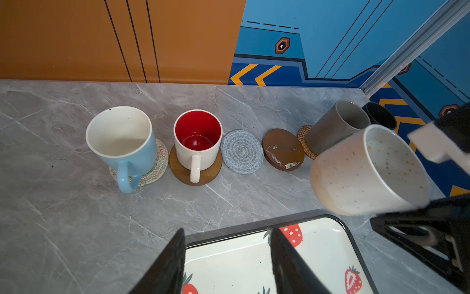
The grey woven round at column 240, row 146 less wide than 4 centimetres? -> Nope.
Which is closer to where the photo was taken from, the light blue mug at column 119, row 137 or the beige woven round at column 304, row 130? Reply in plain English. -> Looks like the light blue mug.
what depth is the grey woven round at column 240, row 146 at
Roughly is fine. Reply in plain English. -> It's about 39 centimetres away.
